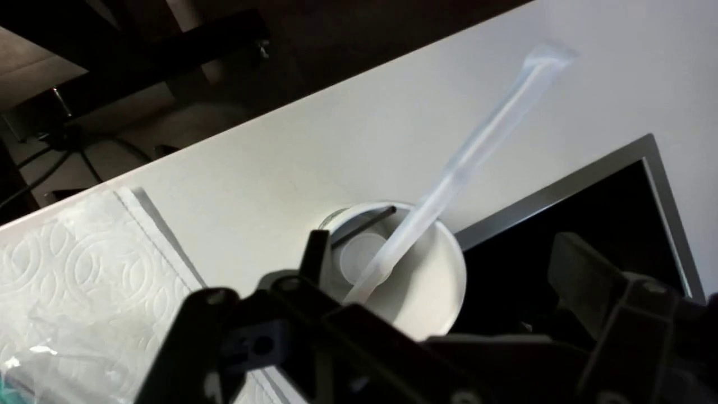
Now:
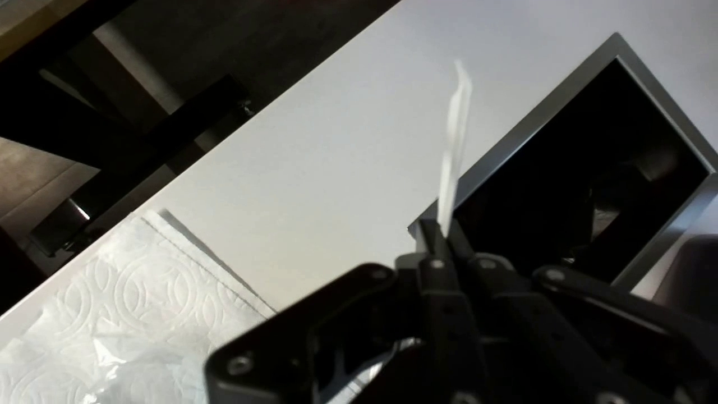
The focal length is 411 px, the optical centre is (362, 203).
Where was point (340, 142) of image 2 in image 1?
[342, 168]
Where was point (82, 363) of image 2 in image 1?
[15, 322]
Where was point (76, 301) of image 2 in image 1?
[23, 259]
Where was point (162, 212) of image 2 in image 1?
[138, 191]
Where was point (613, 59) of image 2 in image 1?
[638, 160]
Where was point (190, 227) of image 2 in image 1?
[163, 214]
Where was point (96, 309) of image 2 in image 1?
[43, 273]
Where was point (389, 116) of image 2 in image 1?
[400, 155]
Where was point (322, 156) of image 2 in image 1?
[319, 177]
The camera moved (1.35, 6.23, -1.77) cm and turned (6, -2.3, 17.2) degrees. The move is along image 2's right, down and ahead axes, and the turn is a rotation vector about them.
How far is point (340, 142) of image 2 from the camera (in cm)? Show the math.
In image 1: (342, 168)
Lens distortion: small
With the camera's turn undone = (342, 168) rotated by (-6, 2.3, -17.2) degrees = (355, 215)
Parallax in y = 215 - 142 = 73 px
Pixels from centre = 215 - 203 = 12 px
Depth = (focal length * move down - pixels from centre * move ahead) / parallax = (411 * 6.23 - 12 * (-1.77)) / 73 = (2560.53 - (-21.24)) / 73 = 2581.77 / 73 = 35.4 cm
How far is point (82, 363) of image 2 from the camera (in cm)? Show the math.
In image 1: (15, 322)
Lens distortion: small
With the camera's turn undone = (15, 322) rotated by (-6, 2.3, -17.2) degrees = (83, 464)
Parallax in y = 464 - 363 = 101 px
Pixels from centre = 464 - 203 = 261 px
Depth = (focal length * move down - pixels from centre * move ahead) / parallax = (411 * 6.23 - 261 * (-1.77)) / 101 = (2560.53 - (-461.97)) / 101 = 3022.5 / 101 = 29.9 cm
